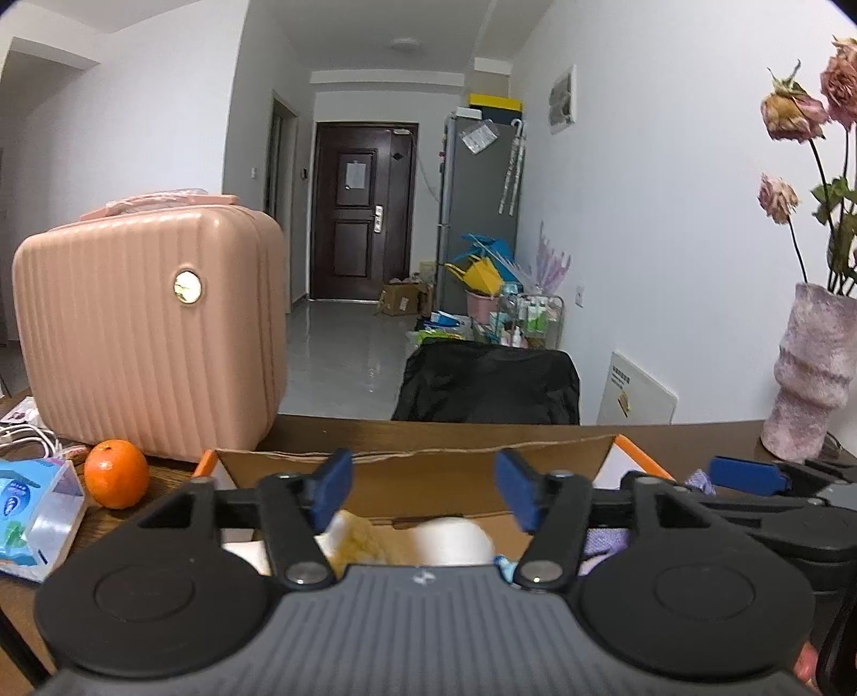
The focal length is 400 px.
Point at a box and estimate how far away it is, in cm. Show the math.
Location: (400, 298)
Edges: (380, 299), (419, 299)
Size in pixels = 419 − 380 = 39 px
True size ≈ 41.2 cm
Distance from the camera = focal length × true size / size in pixels = 400 × 41.2 / 39 = 422.6 cm
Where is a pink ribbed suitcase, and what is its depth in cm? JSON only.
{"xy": [150, 308], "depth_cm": 26.8}
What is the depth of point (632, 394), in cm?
120.1
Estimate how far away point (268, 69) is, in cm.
236.9
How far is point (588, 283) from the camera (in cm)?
161.6
